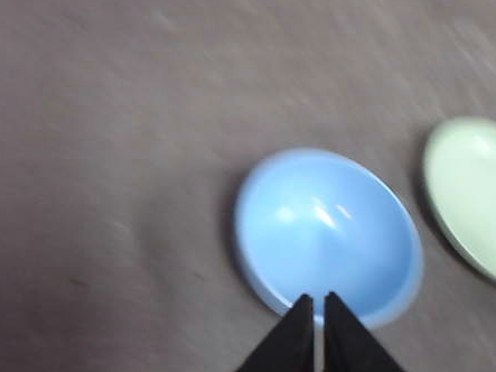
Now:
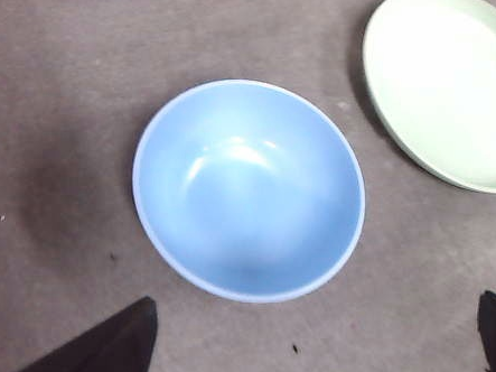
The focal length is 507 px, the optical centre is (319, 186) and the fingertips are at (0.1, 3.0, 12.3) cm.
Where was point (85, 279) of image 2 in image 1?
[176, 289]
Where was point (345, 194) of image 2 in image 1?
[400, 261]
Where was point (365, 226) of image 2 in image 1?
[410, 301]
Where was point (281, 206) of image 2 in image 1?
[344, 264]
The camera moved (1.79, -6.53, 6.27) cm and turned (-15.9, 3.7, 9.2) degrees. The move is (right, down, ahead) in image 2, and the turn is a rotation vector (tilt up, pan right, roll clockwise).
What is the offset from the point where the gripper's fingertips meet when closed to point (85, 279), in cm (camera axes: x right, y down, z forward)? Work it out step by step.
In image 1: (176, 289)
Lens distortion: small
Without the rotation = (176, 289) rotated by (15.9, -3.7, -9.2) degrees = (151, 172)
Disparity in y = 172 - 279 = -107 px
Pixels from centre = 172 - 186 = -14 px
Depth = (focal length · move down - pixels from centre · move ahead) / disparity = (507 · (-6.53) - (-14) · 6.27) / (-107) = (-3310.71 - (-87.78)) / (-107) = -3222.93 / (-107) = 30.1 cm
Right of the camera = (x - centre x) · depth / focal length = (85 - 319) · 30.1 / 507 = -13.9 cm
Down from the camera = (y - centre y) · depth / focal length = (279 - 186) · 30.1 / 507 = 5.5 cm
Offset = (right, down, depth) - fingertips = (-13.9, 5.5, 30.1) - (0.1, 3.0, 12.3) = (-14.0, 2.5, 17.8) cm
Between the fingers? no
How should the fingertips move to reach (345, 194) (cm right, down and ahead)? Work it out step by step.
In image 1: (400, 261)
Lens distortion: small
Without the rotation = (400, 261) rotated by (15.9, -3.7, -9.2) degrees = (366, 109)
Disparity in y = 109 - 194 = -85 px
Pixels from centre = 109 - 186 = -77 px
Depth = (focal length · move down - pixels from centre · move ahead) / disparity = (507 · (-6.53) - (-77) · 6.27) / (-85) = (-3310.71 - (-482.79)) / (-85) = -2827.92 / (-85) = 33.3 cm
Right of the camera = (x - centre x) · depth / focal length = (345 - 319) · 33.3 / 507 = 1.7 cm
Down from the camera = (y - centre y) · depth / focal length = (194 - 186) · 33.3 / 507 = 0.5 cm
Offset = (right, down, depth) - fingertips = (1.7, 0.5, 33.3) - (0.1, 3.0, 12.3) = (1.6, -2.5, 21.0) cm
Between the fingers? no
